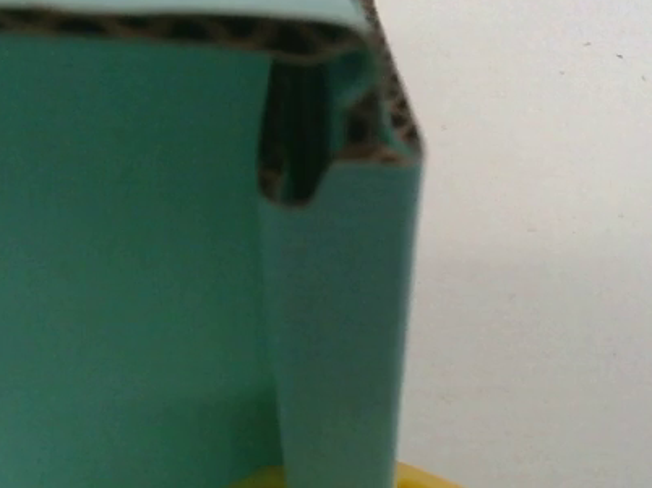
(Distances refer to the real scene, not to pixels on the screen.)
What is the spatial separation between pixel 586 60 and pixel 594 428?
96 millimetres

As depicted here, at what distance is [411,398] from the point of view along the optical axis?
5.04 inches

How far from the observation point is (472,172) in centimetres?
15.1

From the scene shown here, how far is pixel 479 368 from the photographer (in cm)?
13.1

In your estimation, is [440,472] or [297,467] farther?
[440,472]

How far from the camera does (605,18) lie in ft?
0.571

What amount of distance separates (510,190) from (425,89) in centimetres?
3.4

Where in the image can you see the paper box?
(25, 291)

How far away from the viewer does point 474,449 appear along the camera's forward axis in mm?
124

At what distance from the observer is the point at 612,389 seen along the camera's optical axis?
5.15 inches

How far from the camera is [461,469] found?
0.402 ft

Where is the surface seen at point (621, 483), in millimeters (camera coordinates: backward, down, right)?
(-123, 48, 59)

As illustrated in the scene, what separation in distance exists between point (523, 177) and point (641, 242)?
1.22 inches

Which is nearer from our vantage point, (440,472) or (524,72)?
(440,472)

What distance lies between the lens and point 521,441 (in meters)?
0.126

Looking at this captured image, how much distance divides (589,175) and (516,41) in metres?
0.043

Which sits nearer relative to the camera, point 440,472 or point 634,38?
point 440,472

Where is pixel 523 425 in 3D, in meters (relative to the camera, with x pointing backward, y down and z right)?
(-0.127, 0.037, 0.040)
